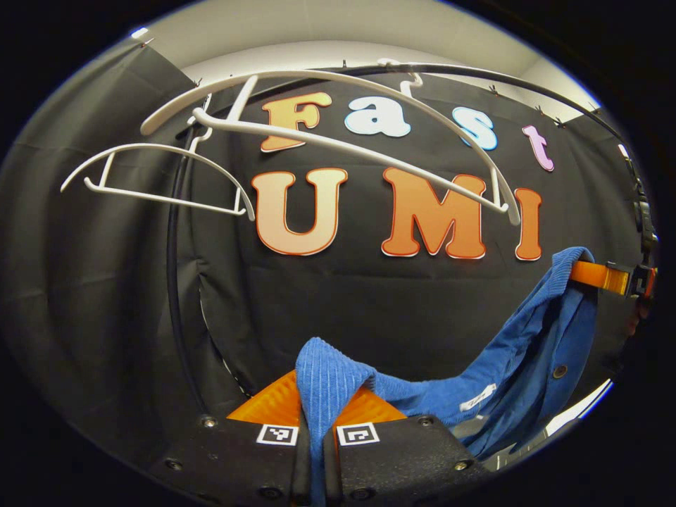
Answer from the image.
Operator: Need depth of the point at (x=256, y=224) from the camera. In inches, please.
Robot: 29.3 in
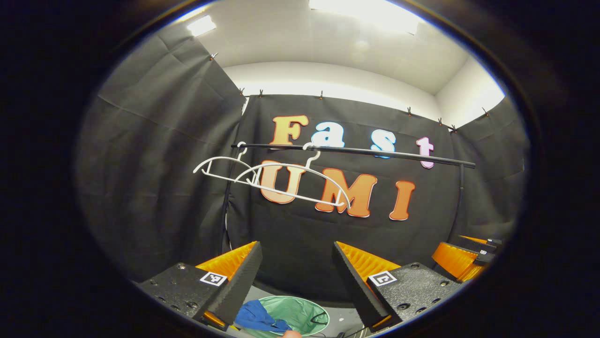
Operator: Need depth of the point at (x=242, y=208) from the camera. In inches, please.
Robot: 41.7 in
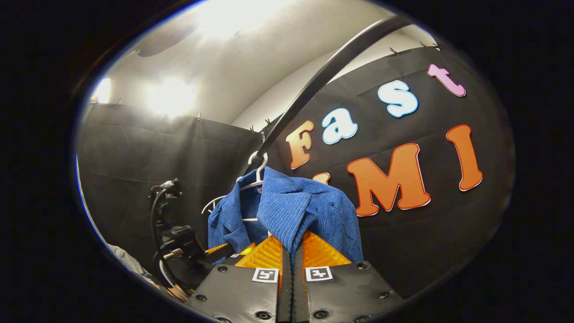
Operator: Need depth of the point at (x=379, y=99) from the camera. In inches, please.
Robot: 24.0 in
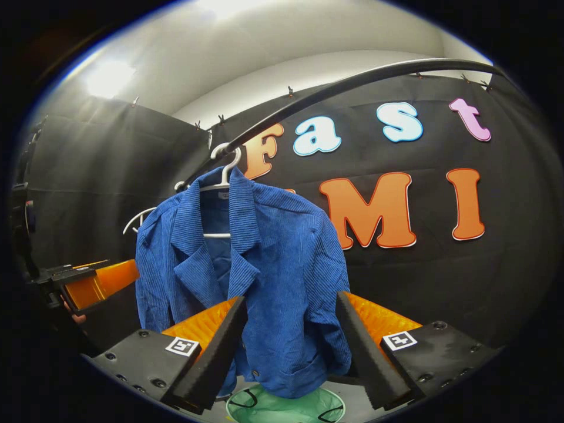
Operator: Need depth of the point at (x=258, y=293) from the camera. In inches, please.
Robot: 11.2 in
